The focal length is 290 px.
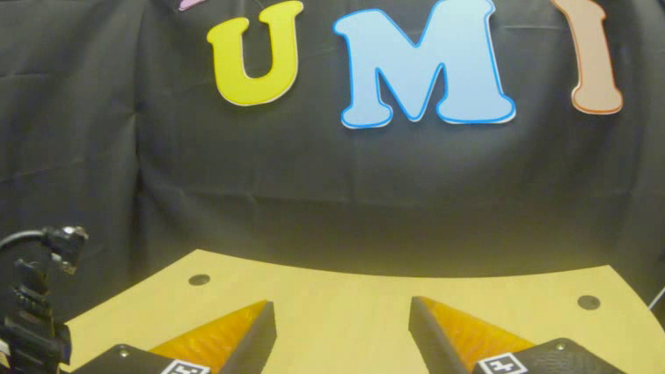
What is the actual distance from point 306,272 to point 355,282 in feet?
0.41

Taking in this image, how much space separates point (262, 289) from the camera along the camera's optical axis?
1.853 feet

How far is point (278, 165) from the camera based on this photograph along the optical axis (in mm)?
713

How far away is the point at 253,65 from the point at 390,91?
0.40 m

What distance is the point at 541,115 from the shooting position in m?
0.42

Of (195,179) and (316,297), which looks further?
(195,179)

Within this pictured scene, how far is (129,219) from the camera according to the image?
858mm

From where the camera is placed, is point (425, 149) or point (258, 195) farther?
point (258, 195)

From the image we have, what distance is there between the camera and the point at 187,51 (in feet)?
2.53

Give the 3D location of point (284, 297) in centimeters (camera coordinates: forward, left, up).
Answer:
(53.8, 10.0, -25.7)

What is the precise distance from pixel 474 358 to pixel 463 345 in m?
0.01

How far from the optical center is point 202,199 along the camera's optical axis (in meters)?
0.84

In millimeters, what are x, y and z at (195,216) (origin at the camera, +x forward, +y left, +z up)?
(873, 462, -112)

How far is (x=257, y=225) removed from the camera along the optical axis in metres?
0.78

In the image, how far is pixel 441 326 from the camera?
0.11 metres

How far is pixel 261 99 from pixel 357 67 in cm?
27.5

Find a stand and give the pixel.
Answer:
(25, 299)

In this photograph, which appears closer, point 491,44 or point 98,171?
point 491,44
